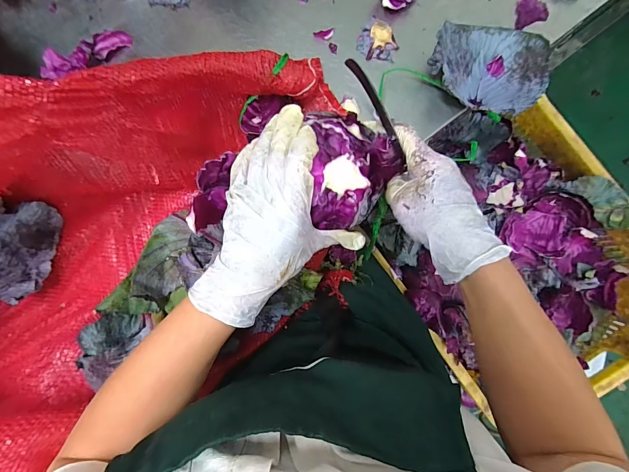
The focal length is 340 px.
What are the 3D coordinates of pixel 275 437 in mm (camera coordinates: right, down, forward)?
(-27, 138, 232)

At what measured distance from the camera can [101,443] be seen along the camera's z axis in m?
0.276

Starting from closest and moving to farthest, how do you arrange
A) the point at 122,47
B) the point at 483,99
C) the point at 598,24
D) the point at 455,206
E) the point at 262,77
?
the point at 455,206, the point at 262,77, the point at 483,99, the point at 122,47, the point at 598,24

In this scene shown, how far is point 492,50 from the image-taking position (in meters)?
0.397

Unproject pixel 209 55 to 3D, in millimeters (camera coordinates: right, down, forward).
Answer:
(-98, -169, 318)

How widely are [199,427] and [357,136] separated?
0.875ft

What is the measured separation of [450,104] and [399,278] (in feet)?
1.044

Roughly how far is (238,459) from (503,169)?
1.947 ft

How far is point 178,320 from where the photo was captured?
0.293m

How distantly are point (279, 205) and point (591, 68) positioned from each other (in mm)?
1463

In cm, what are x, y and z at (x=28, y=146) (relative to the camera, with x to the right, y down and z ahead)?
(-22.8, -7.1, 27.1)

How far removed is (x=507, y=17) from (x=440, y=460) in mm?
478

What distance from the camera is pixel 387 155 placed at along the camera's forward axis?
1.083 feet

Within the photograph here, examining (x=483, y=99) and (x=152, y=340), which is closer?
(x=152, y=340)

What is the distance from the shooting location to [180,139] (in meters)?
0.344

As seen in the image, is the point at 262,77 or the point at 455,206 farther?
the point at 262,77

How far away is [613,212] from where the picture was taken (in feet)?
1.903

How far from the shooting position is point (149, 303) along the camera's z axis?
15.13 inches

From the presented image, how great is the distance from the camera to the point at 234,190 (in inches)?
11.92

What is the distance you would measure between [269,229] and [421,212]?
131 millimetres

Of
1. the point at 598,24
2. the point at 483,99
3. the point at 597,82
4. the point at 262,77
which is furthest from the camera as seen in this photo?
the point at 597,82

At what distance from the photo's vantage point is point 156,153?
0.328 meters

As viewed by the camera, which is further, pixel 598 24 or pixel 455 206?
pixel 598 24
